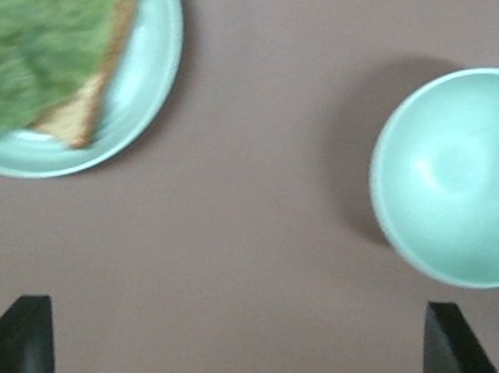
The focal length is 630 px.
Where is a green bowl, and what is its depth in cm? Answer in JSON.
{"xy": [486, 163], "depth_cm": 42.6}
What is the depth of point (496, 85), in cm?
39.6
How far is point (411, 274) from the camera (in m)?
0.445
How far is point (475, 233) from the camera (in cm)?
42.1
